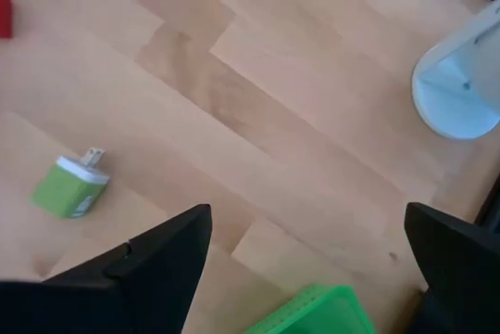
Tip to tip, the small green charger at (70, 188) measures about 0.060m.
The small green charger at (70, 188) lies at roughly 0.223m from the camera.
